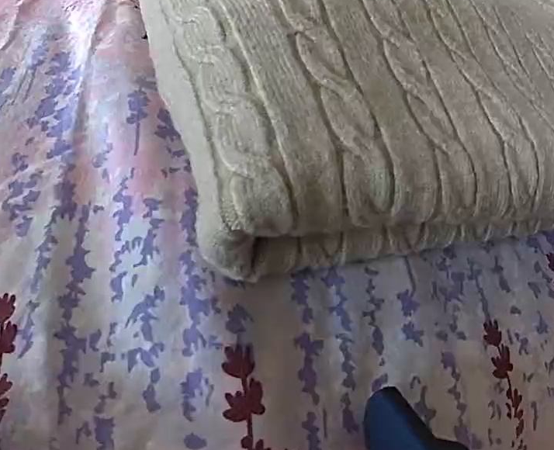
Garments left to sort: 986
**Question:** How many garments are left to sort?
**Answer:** 986 garments

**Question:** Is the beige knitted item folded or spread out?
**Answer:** Folded.

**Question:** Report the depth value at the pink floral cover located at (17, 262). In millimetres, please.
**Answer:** 122 mm

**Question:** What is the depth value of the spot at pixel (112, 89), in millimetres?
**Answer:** 159 mm

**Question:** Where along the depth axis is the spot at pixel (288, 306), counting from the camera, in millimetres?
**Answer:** 129 mm

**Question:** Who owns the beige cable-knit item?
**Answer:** Can't tell from the photo.

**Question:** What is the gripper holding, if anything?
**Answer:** It doesn't appear to be holding anything.

